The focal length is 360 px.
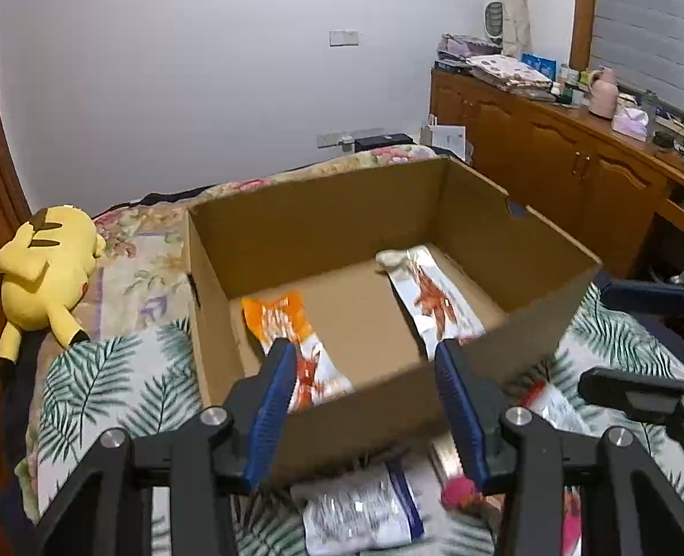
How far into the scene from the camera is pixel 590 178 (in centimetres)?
110.6

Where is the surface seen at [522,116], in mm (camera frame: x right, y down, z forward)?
(807, -720, 1333)

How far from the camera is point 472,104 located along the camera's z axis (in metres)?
1.607

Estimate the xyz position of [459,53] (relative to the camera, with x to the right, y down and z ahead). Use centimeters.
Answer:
(61.6, -120.5, 156.6)

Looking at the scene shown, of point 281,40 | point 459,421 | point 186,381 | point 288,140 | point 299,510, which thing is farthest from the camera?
point 288,140

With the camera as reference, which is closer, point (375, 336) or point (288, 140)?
point (375, 336)

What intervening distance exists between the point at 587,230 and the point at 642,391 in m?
1.436

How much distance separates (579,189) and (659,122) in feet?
1.775

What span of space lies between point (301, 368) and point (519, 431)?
0.251 meters

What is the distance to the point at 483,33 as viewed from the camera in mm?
1677

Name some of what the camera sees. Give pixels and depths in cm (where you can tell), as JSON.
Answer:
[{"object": "open brown cardboard box", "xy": [347, 416], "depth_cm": 18.3}, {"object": "palm-leaf patterned cover", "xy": [97, 393], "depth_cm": 28.1}, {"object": "yellow plush toy", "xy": [48, 271]}, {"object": "white-and-blue crinkled bag", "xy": [364, 512], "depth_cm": 20.1}, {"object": "orange-and-white glossy snack packet", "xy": [285, 319], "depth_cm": 34.8}]

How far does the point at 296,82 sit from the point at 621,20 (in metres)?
1.684

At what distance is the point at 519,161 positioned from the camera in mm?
1447

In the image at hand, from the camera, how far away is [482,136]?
1.624 metres

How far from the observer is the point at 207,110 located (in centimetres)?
152.2

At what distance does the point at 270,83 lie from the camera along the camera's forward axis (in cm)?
156.2

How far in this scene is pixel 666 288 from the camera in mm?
130

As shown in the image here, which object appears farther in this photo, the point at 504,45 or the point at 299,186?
the point at 504,45
